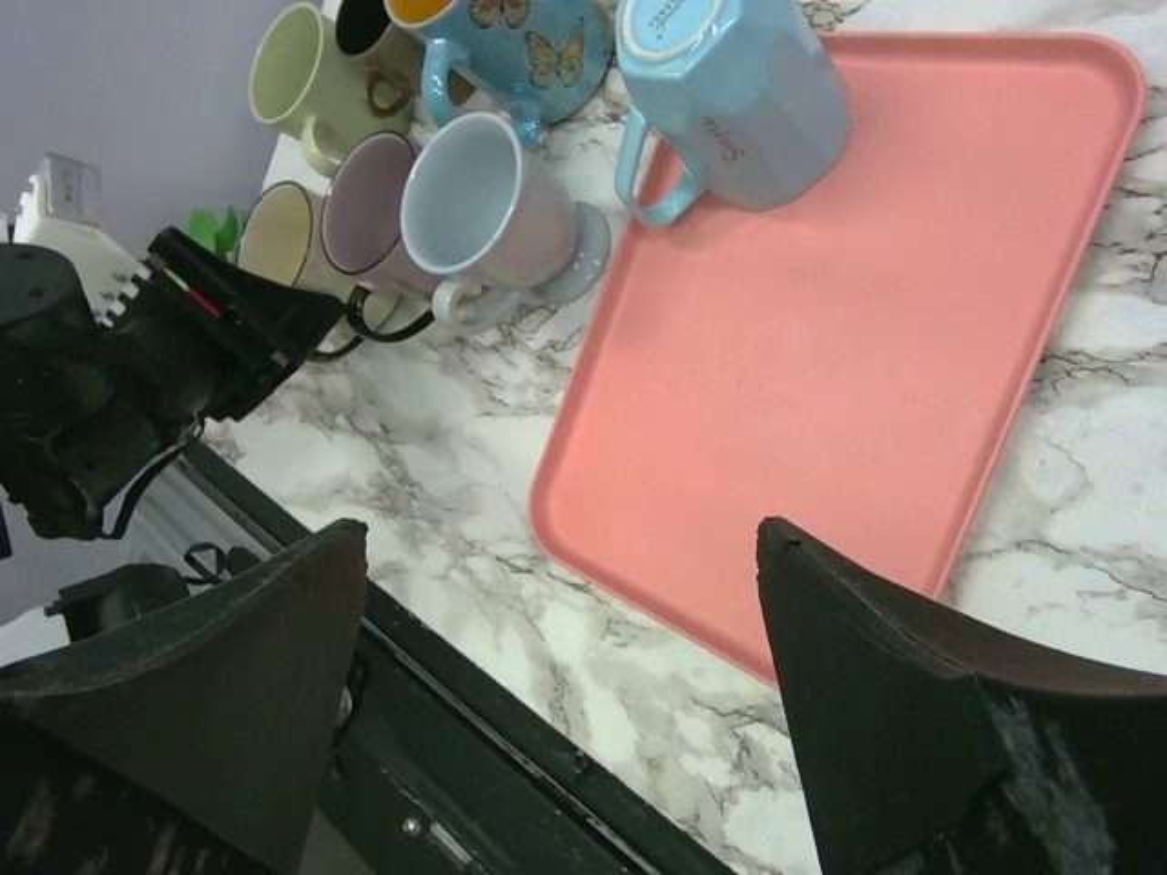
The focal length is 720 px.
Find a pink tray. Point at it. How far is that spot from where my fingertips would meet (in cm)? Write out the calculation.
Where the fingertips would meet: at (559, 536), depth ~ 14.9 cm
Pink tray: at (815, 363), depth ~ 34.6 cm
Ahead = object depth - fingertip depth = 34.6 - 14.9 = 19.7 cm
Right of the fingertips ~ 11.6 cm
Down from the fingertips ~ -5.7 cm
Distance = sqrt(ahead**2 + right**2 + down**2) = sqrt(19.7**2 + 11.6**2 + (-5.7)**2) = 23.6 cm
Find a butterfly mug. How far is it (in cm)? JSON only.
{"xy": [537, 55], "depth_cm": 40.5}
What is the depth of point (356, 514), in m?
0.528
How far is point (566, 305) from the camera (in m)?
0.441
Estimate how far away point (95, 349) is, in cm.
30.3
